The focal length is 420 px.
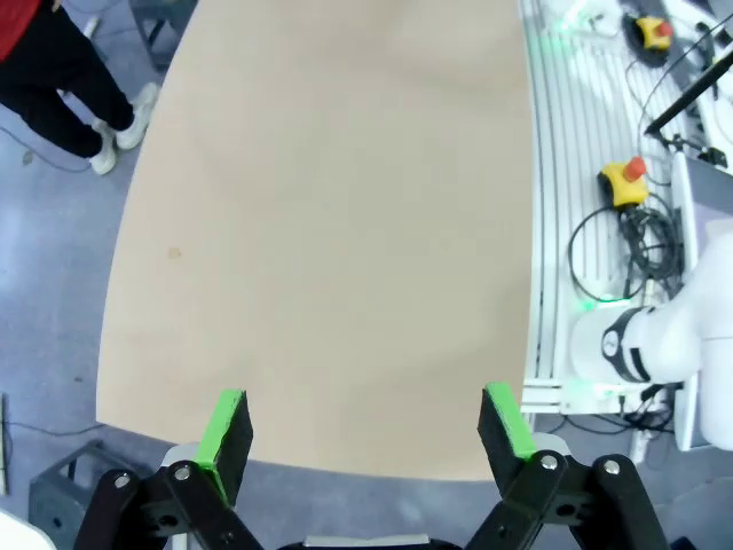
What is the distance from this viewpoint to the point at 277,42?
594 mm

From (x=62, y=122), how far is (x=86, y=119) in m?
0.49

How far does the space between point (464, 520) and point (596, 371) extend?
39.91 inches

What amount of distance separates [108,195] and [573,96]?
1.66 m

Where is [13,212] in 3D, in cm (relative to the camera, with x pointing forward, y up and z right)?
(143.8, 33.3, -165.6)

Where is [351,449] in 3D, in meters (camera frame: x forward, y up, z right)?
(0.509, -0.215, -0.017)

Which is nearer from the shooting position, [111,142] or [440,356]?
[440,356]

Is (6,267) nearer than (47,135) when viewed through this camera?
No

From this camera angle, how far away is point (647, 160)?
74.3cm

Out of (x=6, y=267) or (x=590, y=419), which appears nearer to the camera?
(x=590, y=419)

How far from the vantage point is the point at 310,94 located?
1.901 feet

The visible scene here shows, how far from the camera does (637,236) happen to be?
2.226 feet

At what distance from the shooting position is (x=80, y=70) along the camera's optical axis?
0.97 meters

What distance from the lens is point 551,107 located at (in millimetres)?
747

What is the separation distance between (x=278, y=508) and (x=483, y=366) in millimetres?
1131

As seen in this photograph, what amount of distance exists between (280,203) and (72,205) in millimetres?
1463

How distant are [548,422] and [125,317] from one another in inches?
31.81

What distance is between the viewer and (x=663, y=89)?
0.78m

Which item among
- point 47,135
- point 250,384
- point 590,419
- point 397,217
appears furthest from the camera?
point 47,135

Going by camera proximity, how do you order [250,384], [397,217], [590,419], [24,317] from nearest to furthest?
[250,384], [397,217], [590,419], [24,317]

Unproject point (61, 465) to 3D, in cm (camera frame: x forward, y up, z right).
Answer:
(103.9, -61.7, -102.3)

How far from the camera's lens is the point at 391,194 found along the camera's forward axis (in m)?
0.56

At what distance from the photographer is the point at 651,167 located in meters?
0.74
